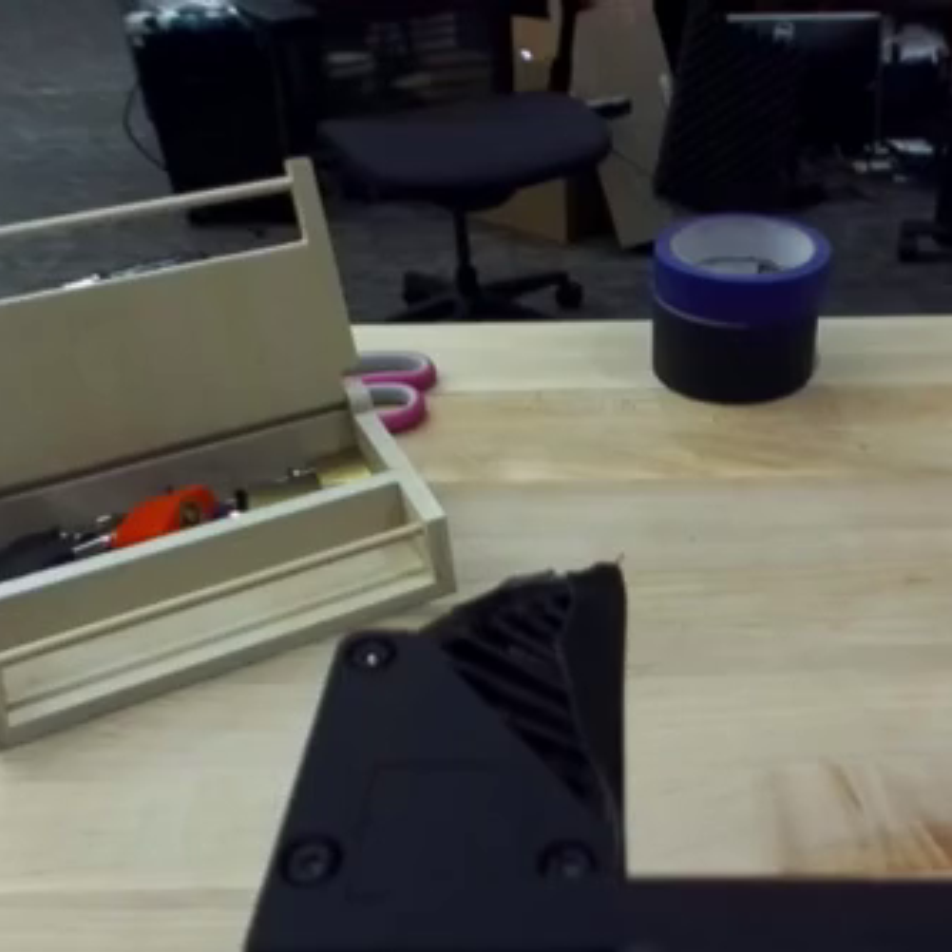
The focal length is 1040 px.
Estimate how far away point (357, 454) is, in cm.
51.2
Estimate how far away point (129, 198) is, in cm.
336.9
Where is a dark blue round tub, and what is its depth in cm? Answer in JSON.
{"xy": [739, 303], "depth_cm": 54.1}
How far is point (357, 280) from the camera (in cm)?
278.7
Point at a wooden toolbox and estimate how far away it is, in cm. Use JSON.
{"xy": [152, 488], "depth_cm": 46.9}
